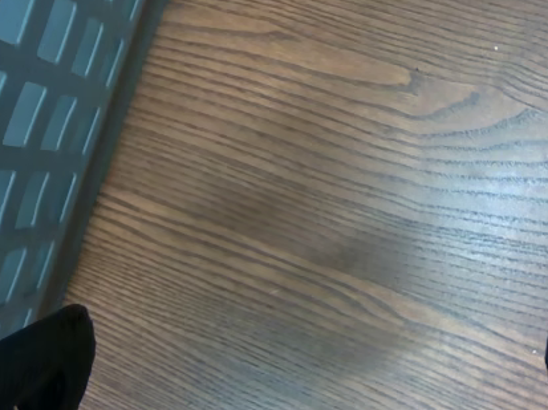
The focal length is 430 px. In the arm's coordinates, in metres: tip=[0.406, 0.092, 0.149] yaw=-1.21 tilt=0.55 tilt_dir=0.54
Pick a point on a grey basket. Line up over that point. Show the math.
Grey basket: pixel (24, 15)
Where the gripper would land: (341, 257)
Offset right in the picture ≈ -0.107 m
Offset up in the picture ≈ 0.095 m
Picture right, in the arm's axes = (cos(yaw), sin(yaw)) = (cos(-1.21), sin(-1.21)) = (0.353, -0.936)
Picture up, in the arm's axes = (-sin(yaw), cos(yaw)) = (0.936, 0.353)
Move = offset right × picture right + offset up × picture up = -0.107 × (0.353, -0.936) + 0.095 × (0.936, 0.353) = (0.051, 0.134) m
Target = tip + move = (0.406, 0.092) + (0.051, 0.134) = (0.457, 0.226) m
Length of the move = √(0.051² + 0.134²) = 0.143 m
Lined up already (within 0.02 m)? 0.143 ≥ 0.02, so no
